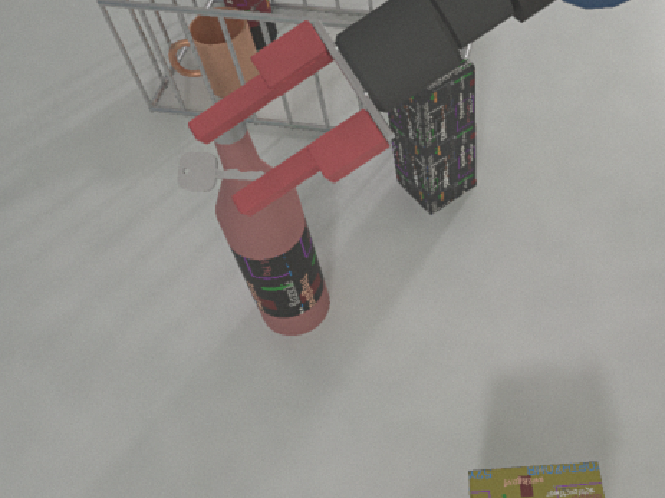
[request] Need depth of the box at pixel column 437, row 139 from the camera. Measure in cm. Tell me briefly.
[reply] Roughly 82.7 cm from the viewpoint.
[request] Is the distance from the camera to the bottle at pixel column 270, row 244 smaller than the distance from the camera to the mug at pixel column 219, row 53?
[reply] yes
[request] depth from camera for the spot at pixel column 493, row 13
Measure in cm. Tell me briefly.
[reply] Maybe 46.1 cm.
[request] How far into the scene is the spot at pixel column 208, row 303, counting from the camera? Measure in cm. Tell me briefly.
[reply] It's about 90.3 cm away.
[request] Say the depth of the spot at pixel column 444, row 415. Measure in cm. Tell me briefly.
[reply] I'd say 78.6 cm.
